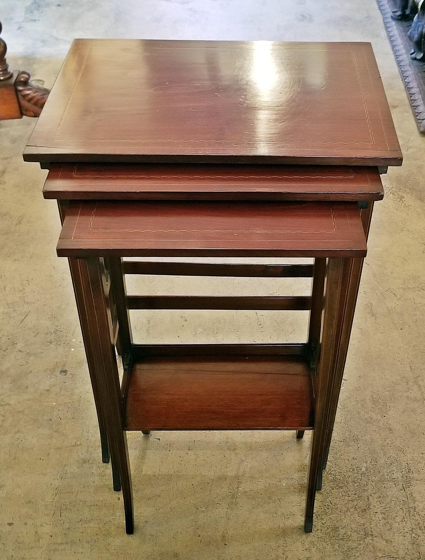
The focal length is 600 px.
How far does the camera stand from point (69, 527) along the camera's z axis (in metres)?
1.31

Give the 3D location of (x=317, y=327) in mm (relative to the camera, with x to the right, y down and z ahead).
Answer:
(226, 103, 1298)

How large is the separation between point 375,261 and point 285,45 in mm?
953

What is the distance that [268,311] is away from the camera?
181 cm

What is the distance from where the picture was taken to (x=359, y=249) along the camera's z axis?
0.84 metres

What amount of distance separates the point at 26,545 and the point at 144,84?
3.20 ft

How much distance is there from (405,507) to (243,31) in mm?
2625

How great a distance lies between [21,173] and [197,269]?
127 cm

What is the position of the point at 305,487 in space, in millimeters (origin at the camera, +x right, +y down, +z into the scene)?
(214, 478, 1392)

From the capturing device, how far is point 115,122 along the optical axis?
98 cm

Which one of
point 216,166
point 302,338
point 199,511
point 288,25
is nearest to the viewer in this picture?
point 216,166

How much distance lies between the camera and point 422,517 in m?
1.33

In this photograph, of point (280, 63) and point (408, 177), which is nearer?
point (280, 63)

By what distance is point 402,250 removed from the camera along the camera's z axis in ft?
6.59

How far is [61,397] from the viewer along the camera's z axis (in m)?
1.58

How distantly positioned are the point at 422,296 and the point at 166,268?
0.89 m

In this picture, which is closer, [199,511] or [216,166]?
[216,166]

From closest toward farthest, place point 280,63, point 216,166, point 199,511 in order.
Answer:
1. point 216,166
2. point 280,63
3. point 199,511

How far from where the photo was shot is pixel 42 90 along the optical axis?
2426 mm

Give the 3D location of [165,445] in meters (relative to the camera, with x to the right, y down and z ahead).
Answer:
(-0.12, 0.41, 1.48)

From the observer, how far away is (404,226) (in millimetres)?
2100

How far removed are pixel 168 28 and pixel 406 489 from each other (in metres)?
2.72
